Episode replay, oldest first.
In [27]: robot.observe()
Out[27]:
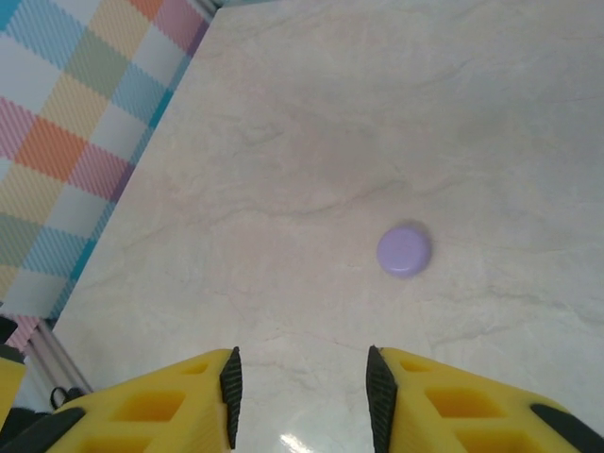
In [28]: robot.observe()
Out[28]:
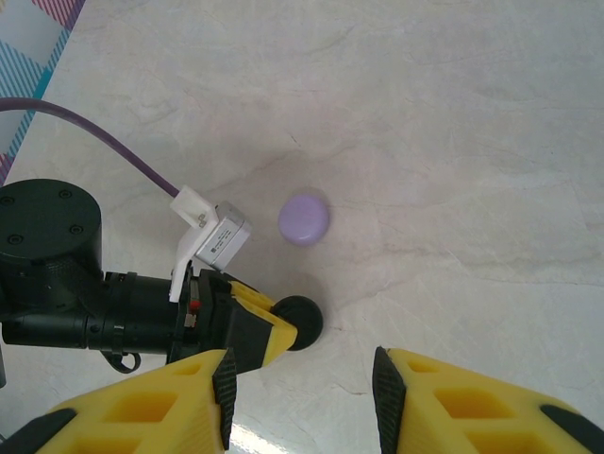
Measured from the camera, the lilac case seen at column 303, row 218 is 34.8 centimetres away.
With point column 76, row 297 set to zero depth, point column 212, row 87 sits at 24.9 centimetres.
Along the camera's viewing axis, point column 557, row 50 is 31.2 centimetres out.
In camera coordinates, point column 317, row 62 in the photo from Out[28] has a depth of 41.2 centimetres.
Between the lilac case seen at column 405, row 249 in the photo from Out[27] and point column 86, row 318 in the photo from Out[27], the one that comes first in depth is the lilac case seen at column 405, row 249 in the photo from Out[27].
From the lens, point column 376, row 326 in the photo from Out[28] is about 31.5 centimetres away.
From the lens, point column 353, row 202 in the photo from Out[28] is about 35.2 centimetres away.
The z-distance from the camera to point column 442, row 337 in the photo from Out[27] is 32.4 centimetres.
